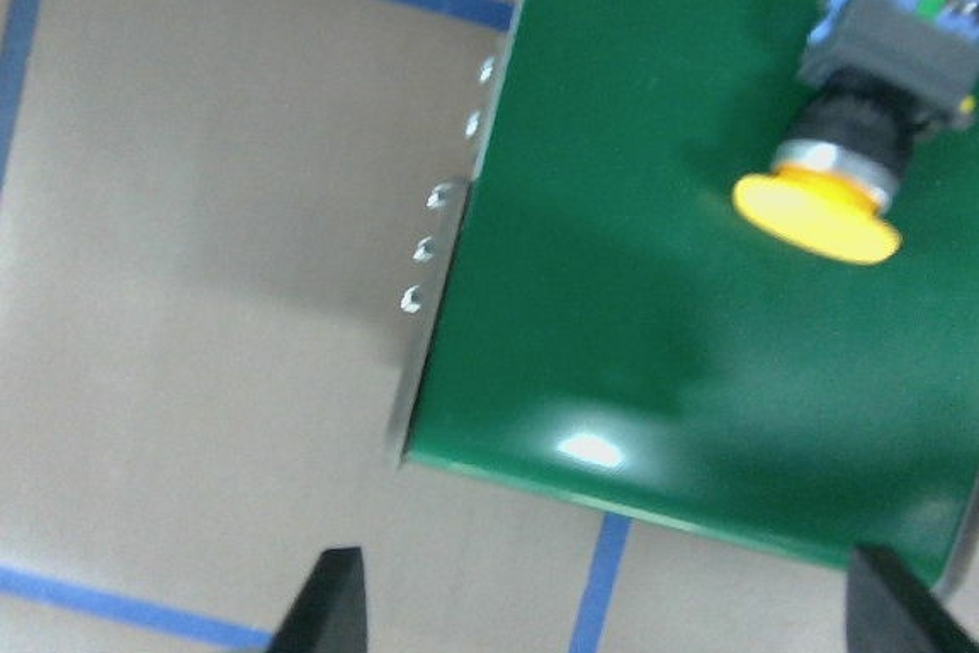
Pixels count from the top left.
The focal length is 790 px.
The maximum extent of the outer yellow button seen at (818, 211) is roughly 0.045 metres.
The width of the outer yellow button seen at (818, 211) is 0.020 metres.
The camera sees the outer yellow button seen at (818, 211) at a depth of 0.204 metres.
